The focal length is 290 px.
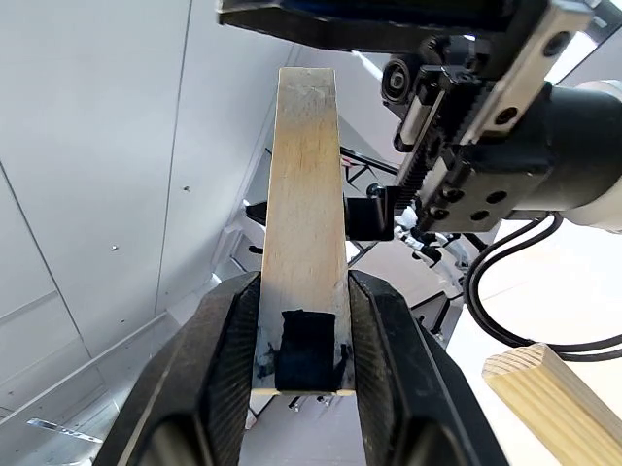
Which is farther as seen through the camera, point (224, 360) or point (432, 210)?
point (432, 210)

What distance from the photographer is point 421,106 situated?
0.13 m

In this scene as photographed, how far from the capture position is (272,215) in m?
0.10

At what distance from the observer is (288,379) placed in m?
0.08

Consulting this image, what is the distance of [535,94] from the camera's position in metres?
0.09

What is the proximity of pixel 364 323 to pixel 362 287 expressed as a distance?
1.1cm

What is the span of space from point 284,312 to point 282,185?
49 millimetres

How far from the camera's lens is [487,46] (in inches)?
3.30

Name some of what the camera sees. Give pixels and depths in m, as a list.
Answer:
- bar (305, 193): 0.107 m

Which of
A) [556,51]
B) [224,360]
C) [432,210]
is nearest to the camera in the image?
[224,360]

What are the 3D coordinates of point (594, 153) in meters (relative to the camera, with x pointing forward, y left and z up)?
(0.113, -0.109, 0.039)

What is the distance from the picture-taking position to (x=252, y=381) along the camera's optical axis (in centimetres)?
7.8

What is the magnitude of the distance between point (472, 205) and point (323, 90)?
8.9 centimetres

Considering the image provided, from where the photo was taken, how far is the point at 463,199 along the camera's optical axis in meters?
0.10

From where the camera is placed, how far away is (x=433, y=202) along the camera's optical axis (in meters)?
0.11

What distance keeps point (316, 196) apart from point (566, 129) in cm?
9.8

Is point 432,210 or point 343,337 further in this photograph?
point 432,210

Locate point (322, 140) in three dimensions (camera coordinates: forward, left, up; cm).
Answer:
(12.2, -0.5, 4.7)
